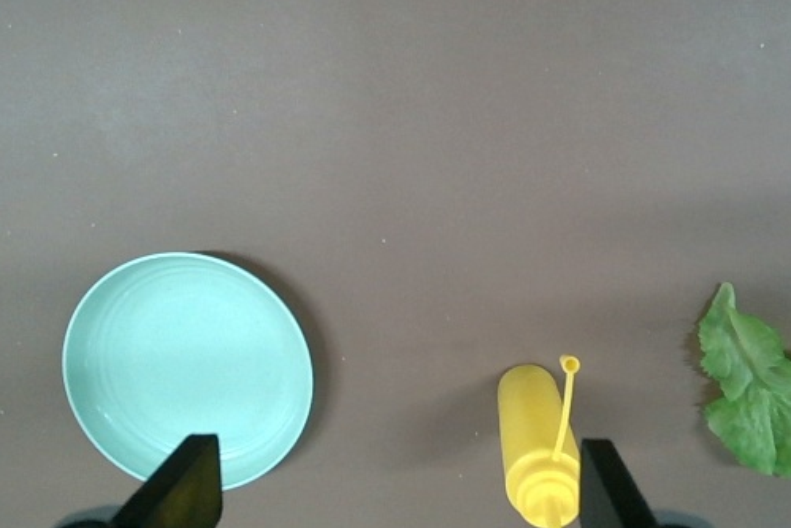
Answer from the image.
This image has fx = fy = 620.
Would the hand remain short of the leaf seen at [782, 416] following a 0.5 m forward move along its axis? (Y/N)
N

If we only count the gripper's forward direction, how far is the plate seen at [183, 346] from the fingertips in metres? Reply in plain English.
Looks like 0.324 m.

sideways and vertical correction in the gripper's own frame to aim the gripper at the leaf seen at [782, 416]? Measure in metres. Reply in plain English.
The sideways and vertical offset from the gripper's axis to the leaf seen at [782, 416] is 0.276 m right and 0.122 m down.

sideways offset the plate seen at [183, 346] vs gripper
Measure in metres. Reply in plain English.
Close to 0.198 m left.

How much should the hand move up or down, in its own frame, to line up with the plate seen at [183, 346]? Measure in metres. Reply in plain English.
For the arm to point straight at the plate seen at [183, 346], its up/down shift in the tool frame is 0.072 m down.

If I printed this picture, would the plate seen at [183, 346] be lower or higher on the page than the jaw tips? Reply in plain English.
In the picture, the plate seen at [183, 346] appears higher than the jaw tips.

